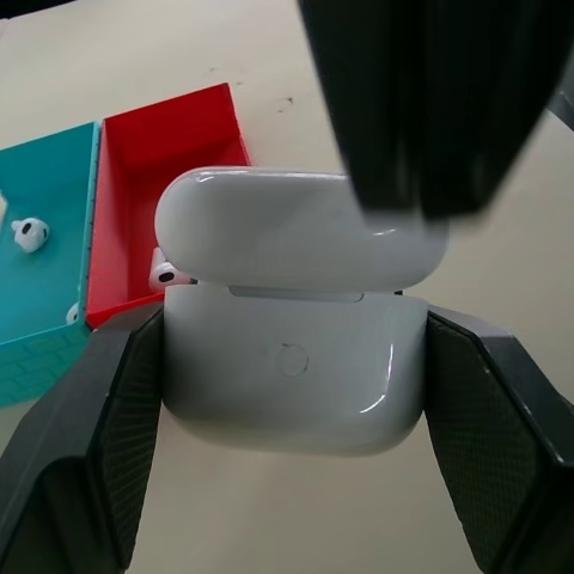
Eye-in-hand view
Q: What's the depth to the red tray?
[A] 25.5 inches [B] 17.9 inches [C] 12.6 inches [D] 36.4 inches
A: C
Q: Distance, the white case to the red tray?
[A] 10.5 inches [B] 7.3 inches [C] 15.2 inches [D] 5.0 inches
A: A
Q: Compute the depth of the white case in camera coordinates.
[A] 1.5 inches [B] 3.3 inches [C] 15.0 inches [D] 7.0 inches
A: B
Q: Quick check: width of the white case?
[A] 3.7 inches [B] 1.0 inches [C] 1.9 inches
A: C
